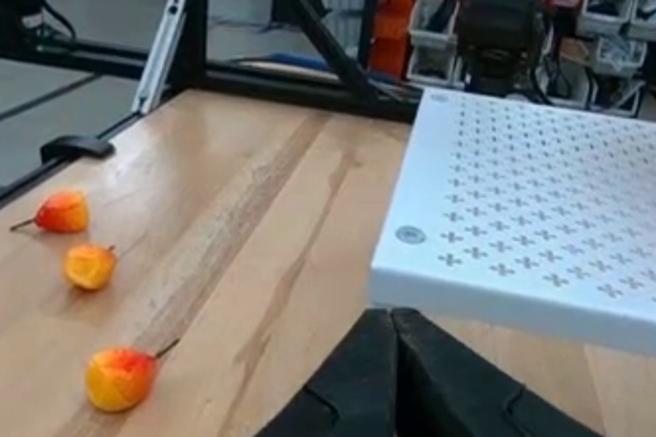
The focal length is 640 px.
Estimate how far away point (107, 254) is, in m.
0.396
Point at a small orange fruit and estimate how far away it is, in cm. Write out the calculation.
Location: (117, 370)
Endpoints: (85, 380), (153, 380)
Span in the image = 153 - 85 = 68 px
True span ≈ 3.1 cm
Depth = focal length * true span / span in the image = 640 * 3.1 / 68 = 29.2 cm
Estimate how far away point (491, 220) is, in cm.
22.5
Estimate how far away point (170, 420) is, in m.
0.308
